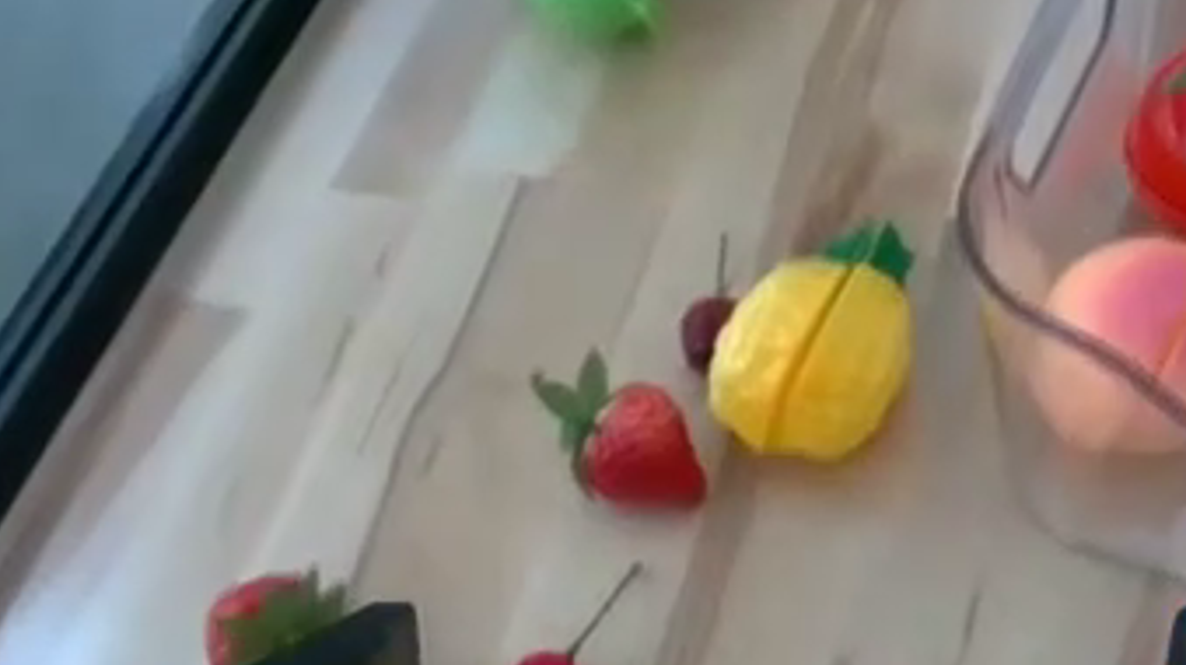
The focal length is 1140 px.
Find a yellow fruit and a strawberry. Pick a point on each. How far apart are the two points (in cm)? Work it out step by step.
Yellow fruit: at (813, 344), depth: about 28.4 cm
Strawberry: at (627, 442), depth: about 29.9 cm
Offset in the image plane: about 5.3 cm
Depth offset = 29.9 - 28.4 = 1.5 cm
Straight-line distance = sqrt(offset in the image plane^2 + depth offset^2) = sqrt(5.3^2 + 1.5^2) = 5.5 cm
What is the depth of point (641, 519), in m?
0.32
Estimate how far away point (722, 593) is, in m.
0.30
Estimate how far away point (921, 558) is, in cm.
29.4
